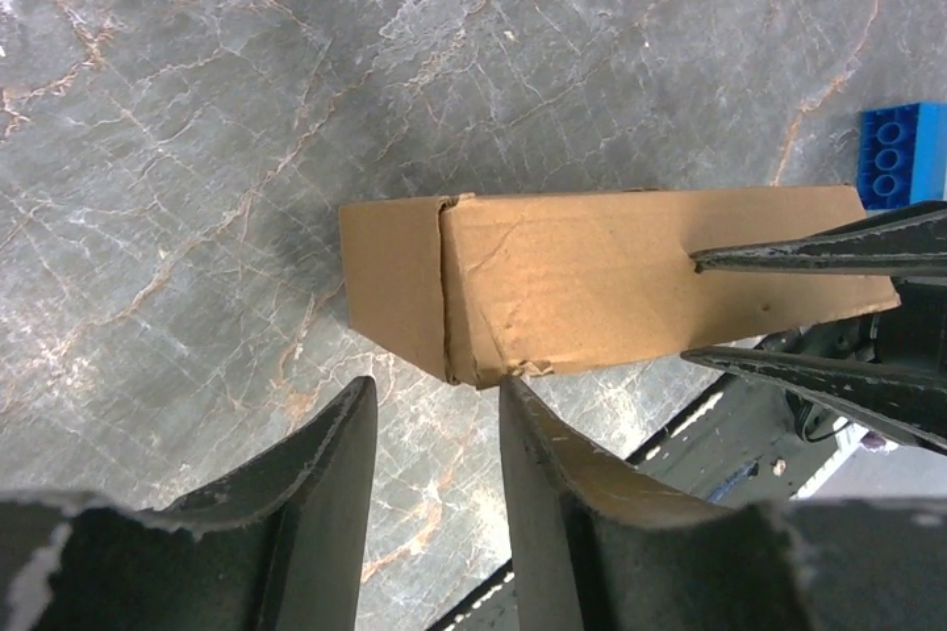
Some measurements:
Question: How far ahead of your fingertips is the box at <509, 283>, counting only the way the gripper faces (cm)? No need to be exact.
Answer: 2 cm

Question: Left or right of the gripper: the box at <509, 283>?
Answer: Right

